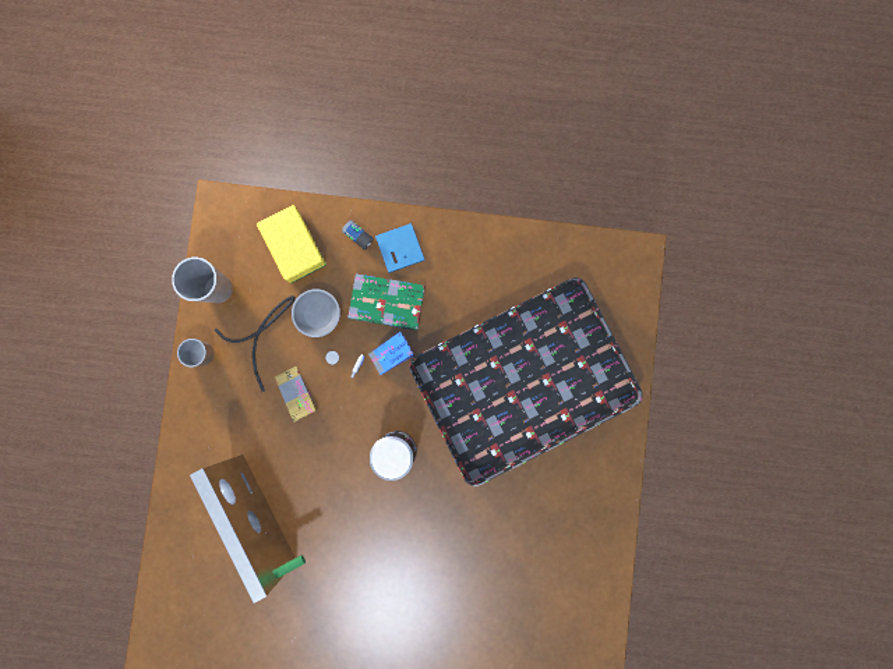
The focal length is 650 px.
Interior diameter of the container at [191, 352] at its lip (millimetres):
42
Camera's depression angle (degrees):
86
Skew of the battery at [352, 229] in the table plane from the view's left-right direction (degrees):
40
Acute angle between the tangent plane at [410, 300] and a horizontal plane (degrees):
0
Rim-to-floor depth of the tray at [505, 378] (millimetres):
55
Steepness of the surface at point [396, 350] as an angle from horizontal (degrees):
45
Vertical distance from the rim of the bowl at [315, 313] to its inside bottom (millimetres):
23
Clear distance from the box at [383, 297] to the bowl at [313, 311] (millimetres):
14
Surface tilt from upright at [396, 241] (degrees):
90
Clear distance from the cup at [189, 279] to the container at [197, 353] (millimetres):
62
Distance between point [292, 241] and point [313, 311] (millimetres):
122
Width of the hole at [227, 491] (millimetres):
41
